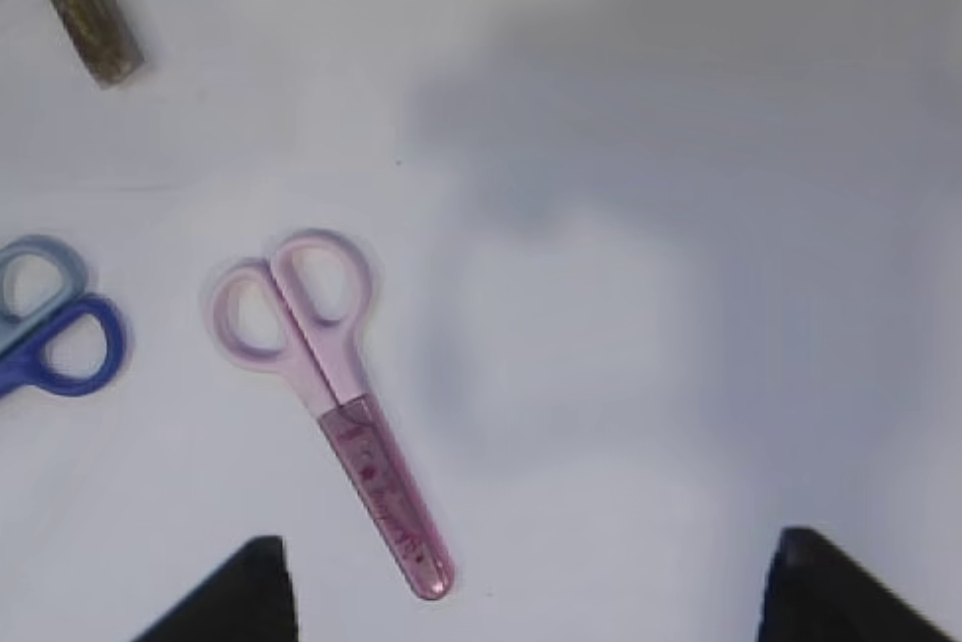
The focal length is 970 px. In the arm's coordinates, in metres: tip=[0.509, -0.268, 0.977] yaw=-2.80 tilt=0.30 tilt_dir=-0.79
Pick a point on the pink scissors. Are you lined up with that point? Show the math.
Pink scissors: pixel (334, 415)
Going straight down, the gripper lands at: (589, 345)
Offset right in the image: about -0.080 m
Offset up in the image: about -0.022 m
Image right, in the arm's axes = (cos(yaw), sin(yaw)) = (cos(-2.80), sin(-2.80)) = (-0.942, -0.335)
Image up, in the arm's axes = (-sin(yaw), cos(yaw)) = (0.335, -0.942)
Move = offset right * image right + offset up * image up = -0.080 * (-0.942, -0.335) + (-0.022) * (0.335, -0.942) = (0.068, 0.048) m
Goal = tip + move = (0.509, -0.268) + (0.068, 0.048) = (0.577, -0.220) m
Distance to move = sqrt(0.068^2 + 0.048^2) = 0.083 m
Lined up (within 0.02 m)? 0.083 >= 0.02, so no
